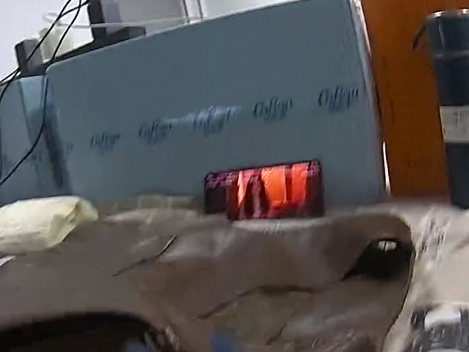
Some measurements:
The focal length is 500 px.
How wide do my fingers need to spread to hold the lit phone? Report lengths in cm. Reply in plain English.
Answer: It measures about 6.8 centimetres.
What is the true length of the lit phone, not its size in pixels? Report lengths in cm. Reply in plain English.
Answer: Probably 15.8 centimetres.
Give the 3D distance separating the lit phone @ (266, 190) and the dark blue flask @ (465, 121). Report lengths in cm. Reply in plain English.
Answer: Straight line: 26.6 centimetres.
